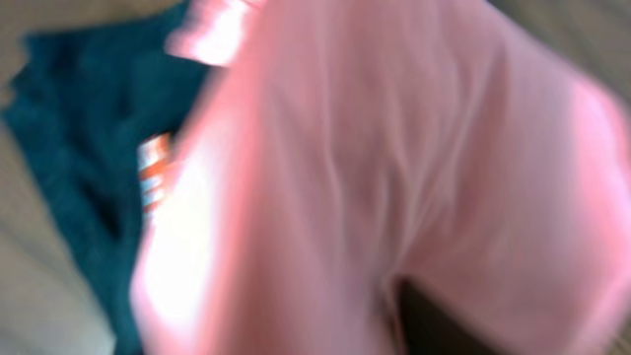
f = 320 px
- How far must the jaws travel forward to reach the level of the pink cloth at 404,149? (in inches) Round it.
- About 6 in, forward only.
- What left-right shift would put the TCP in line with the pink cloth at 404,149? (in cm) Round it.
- Just about 6 cm to the right.
